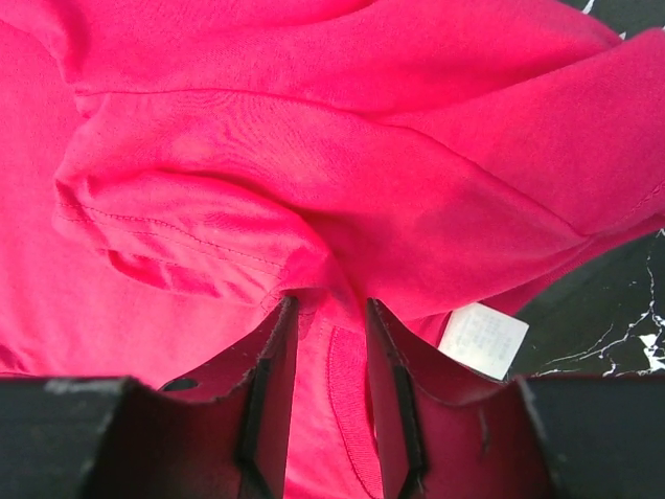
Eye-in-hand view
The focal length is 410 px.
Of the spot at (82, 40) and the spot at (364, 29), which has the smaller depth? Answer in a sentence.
Of the spot at (82, 40) and the spot at (364, 29), the lower depth value goes to the spot at (364, 29).
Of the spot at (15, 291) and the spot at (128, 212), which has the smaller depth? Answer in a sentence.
Of the spot at (15, 291) and the spot at (128, 212), the lower depth value goes to the spot at (128, 212).
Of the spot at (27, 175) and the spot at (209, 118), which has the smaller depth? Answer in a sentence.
Of the spot at (27, 175) and the spot at (209, 118), the lower depth value goes to the spot at (209, 118).
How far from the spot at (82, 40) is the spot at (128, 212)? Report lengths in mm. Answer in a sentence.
The actual distance between the spot at (128, 212) and the spot at (82, 40) is close to 69 mm.
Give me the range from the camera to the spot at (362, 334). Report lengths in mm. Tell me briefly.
The spot at (362, 334) is at a depth of 186 mm.
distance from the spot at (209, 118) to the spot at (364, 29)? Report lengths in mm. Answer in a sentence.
In the real scene, the spot at (209, 118) and the spot at (364, 29) are separated by 65 mm, point to point.
